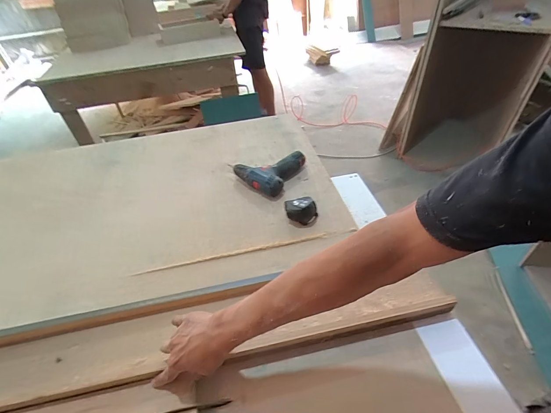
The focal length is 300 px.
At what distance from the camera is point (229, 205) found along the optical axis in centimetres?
82.2

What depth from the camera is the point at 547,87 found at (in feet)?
6.42

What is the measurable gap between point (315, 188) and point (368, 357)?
18.00 inches

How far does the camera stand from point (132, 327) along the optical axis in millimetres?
561

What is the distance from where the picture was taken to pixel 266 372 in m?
0.51

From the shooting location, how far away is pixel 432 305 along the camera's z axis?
533mm

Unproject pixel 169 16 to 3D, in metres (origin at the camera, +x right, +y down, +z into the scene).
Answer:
(-0.857, -1.536, 2.412)

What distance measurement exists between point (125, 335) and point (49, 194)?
573mm

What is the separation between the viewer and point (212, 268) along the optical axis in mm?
672

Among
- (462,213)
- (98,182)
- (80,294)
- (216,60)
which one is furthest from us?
(216,60)

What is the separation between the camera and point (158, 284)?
646 millimetres

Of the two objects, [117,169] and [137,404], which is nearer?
[137,404]

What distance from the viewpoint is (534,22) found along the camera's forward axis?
1.39 m

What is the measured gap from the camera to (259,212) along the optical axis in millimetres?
802

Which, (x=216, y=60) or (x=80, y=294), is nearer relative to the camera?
(x=80, y=294)

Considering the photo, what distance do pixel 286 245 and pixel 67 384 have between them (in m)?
0.47

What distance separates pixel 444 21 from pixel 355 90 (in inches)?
46.86

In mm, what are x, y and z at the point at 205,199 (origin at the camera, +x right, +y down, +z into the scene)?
(-193, -19, 827)

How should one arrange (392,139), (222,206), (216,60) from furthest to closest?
(392,139), (216,60), (222,206)

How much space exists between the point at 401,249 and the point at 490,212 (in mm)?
88

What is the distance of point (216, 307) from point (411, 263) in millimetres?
401

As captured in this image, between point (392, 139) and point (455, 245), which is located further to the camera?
point (392, 139)

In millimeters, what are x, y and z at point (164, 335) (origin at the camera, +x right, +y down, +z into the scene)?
(-203, 237, 549)
